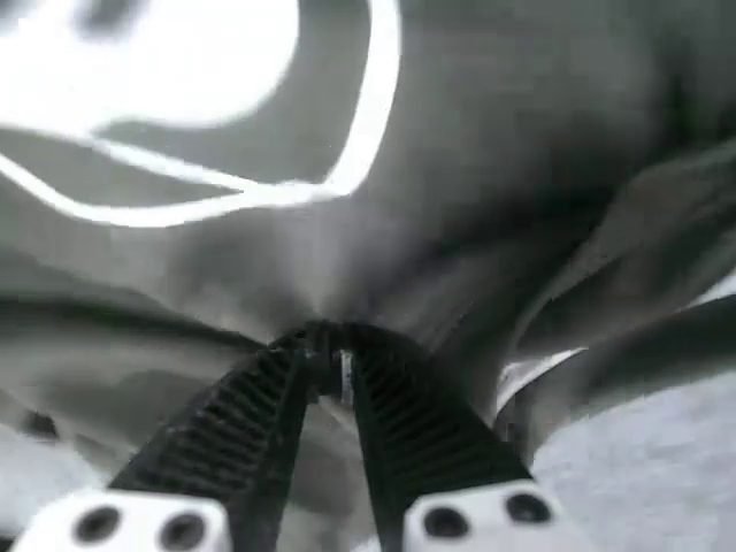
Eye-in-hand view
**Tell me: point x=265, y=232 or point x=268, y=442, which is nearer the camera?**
point x=268, y=442

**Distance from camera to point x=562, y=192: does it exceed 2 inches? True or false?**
true

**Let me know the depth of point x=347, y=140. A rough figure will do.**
4 inches

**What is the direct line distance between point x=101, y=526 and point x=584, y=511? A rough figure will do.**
6 inches

